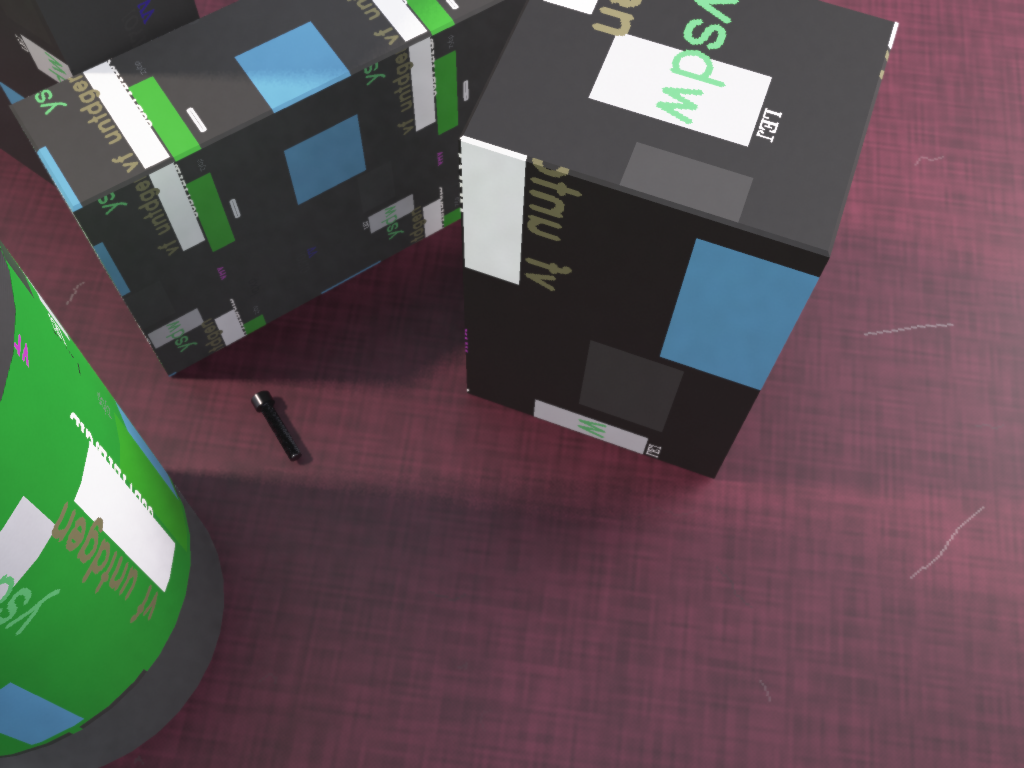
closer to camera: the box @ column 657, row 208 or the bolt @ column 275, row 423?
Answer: The box is the nearer one.
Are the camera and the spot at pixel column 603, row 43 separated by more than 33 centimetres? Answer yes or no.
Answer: No
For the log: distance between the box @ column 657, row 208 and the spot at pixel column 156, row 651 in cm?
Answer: Just about 15.5 centimetres.
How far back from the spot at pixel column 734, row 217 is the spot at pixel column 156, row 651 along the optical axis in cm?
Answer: About 4.2 centimetres further away.
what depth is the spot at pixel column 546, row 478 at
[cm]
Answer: Its depth is about 33.1 centimetres.
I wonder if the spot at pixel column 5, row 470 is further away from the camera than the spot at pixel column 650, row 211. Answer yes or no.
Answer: No
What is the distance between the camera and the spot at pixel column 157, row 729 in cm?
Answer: Roughly 29.6 centimetres from the viewpoint.
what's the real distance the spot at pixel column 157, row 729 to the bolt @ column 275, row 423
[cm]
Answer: It's about 9.1 centimetres.
